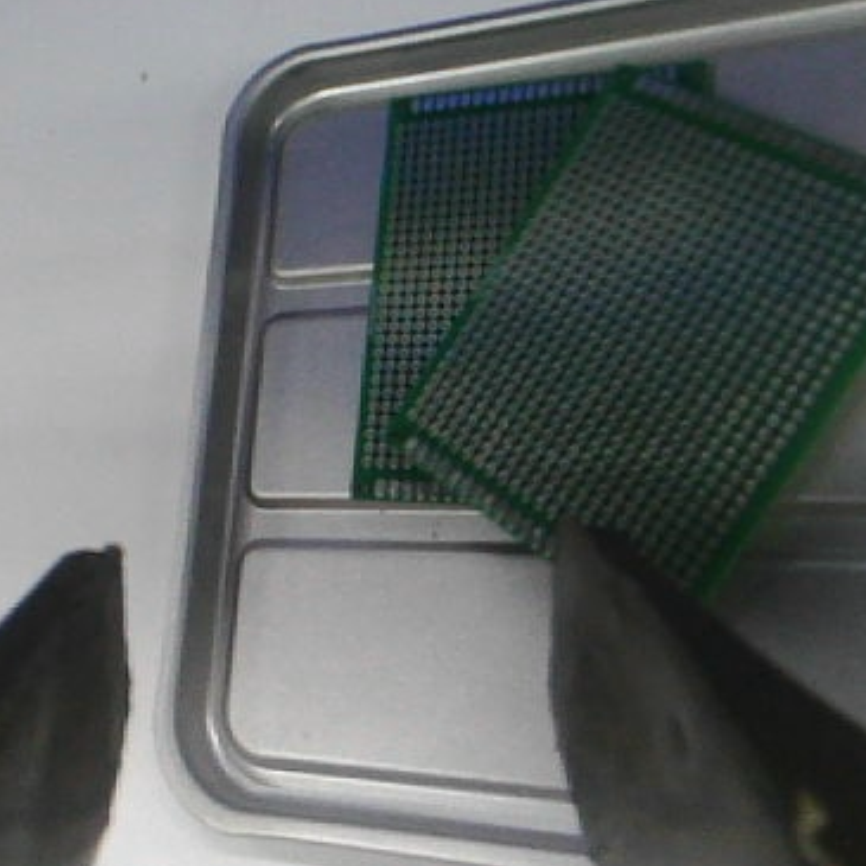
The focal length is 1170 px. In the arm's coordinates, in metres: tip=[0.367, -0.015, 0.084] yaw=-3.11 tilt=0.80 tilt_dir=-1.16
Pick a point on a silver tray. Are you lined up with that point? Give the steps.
Silver tray: pixel (357, 701)
Spot straight below the gripper: (531, 677)
Offset right in the image ≈ -0.031 m
Offset up in the image ≈ -0.002 m
Image right, in the arm's axes = (cos(yaw), sin(yaw)) = (cos(-3.11), sin(-3.11)) = (-1.000, -0.032)
Image up, in the arm's axes = (-sin(yaw), cos(yaw)) = (0.032, -1.000)
Move = offset right × image right + offset up × image up = -0.031 × (-1.000, -0.032) + (-0.002) × (0.032, -1.000) = (0.031, 0.003) m
Goal = tip + move = (0.367, -0.015) + (0.031, 0.003) = (0.398, -0.012) m
Length of the move = √(0.031² + 0.003²) = 0.031 m
Lined up (within 0.02 m)? 0.031 ≥ 0.02, so no
